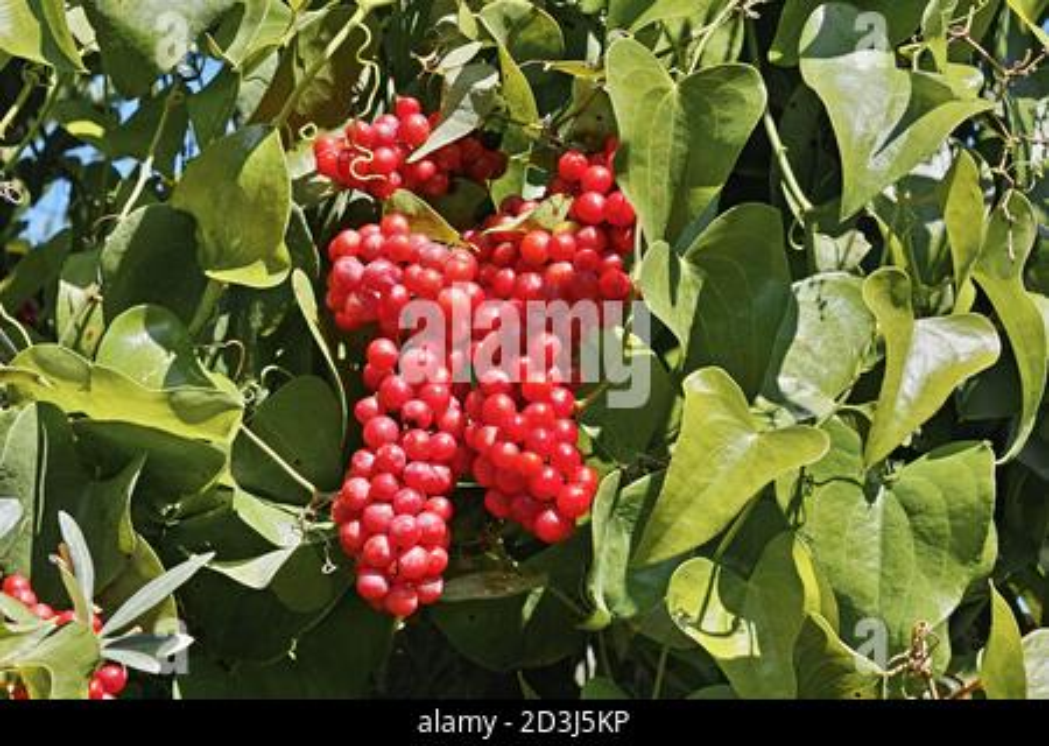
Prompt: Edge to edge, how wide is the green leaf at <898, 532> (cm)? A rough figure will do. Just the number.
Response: 5

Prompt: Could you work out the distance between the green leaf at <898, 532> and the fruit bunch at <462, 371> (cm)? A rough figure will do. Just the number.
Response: 12

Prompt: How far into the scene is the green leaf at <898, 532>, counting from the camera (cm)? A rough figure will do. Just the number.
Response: 75

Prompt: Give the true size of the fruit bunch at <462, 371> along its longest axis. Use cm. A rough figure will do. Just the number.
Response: 12

